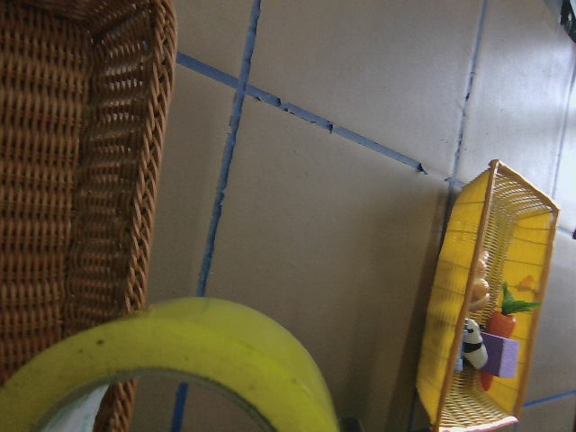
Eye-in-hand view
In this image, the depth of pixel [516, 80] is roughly 29.8 in.
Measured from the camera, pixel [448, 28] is 24.0 in away.
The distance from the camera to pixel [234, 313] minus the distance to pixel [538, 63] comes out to -25.9 in.
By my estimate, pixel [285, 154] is 17.5 in from the camera.
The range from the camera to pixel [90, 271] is 12.1 in.
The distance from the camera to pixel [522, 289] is 30.3 in.
